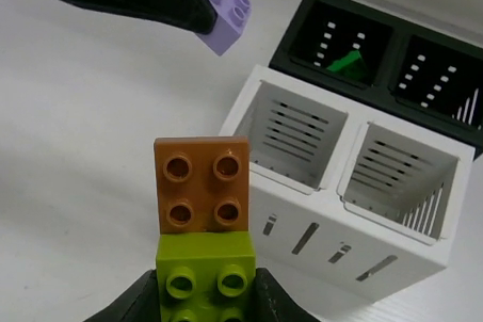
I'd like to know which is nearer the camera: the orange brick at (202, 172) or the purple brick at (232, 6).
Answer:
The orange brick.
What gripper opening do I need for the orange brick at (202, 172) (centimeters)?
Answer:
3.1 cm.
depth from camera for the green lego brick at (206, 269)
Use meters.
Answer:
0.133 m.
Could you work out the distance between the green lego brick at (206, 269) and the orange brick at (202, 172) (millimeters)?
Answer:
32 mm.
